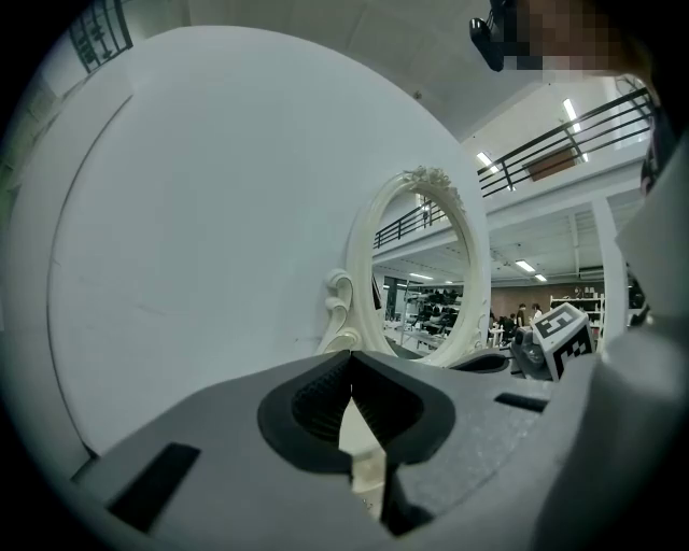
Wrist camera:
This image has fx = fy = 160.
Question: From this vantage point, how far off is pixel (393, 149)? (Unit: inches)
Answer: 18.1

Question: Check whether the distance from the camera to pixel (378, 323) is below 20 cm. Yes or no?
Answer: no

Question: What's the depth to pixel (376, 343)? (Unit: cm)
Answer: 36.4

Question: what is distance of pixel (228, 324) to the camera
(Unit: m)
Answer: 0.306

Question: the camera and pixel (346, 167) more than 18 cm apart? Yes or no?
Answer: yes

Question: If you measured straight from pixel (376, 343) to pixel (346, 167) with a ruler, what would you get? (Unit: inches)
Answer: 18.3

